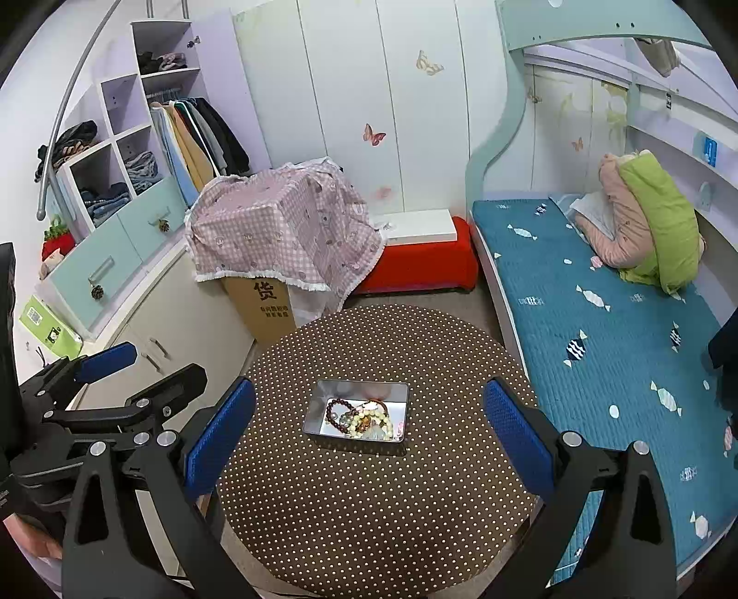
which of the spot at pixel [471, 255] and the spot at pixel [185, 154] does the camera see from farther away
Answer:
The spot at pixel [471, 255]
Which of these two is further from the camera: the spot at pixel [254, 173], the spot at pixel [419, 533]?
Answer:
The spot at pixel [254, 173]
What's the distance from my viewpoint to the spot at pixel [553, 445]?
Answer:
6.1 cm
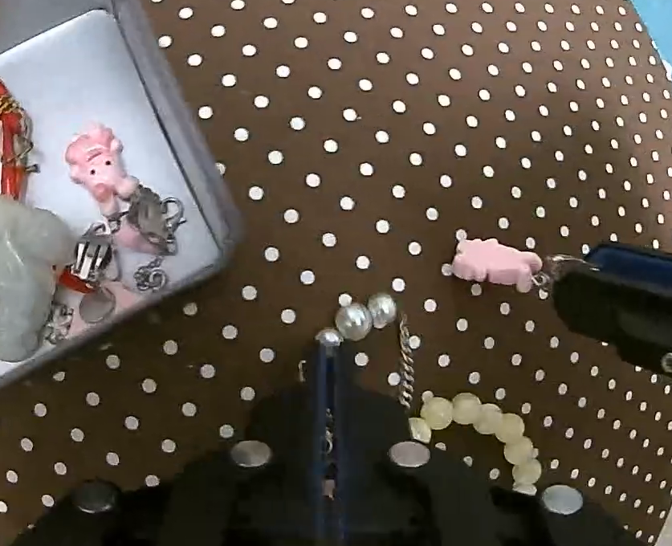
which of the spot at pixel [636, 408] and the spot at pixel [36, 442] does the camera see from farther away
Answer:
The spot at pixel [636, 408]
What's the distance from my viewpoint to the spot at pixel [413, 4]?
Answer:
13.5 cm
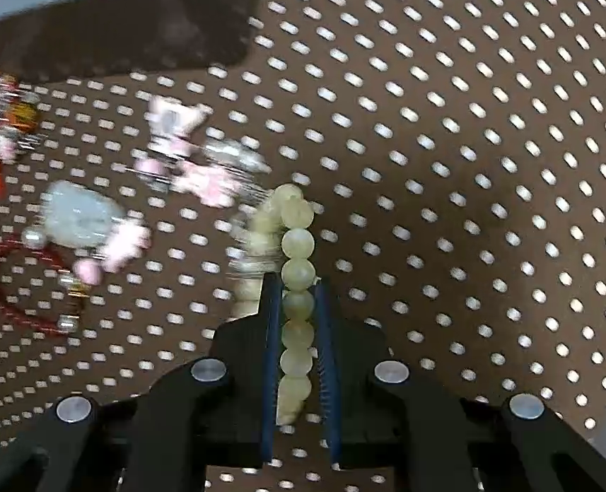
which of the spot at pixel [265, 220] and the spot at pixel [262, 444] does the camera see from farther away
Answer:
The spot at pixel [265, 220]
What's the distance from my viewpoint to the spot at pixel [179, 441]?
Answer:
6.2 cm
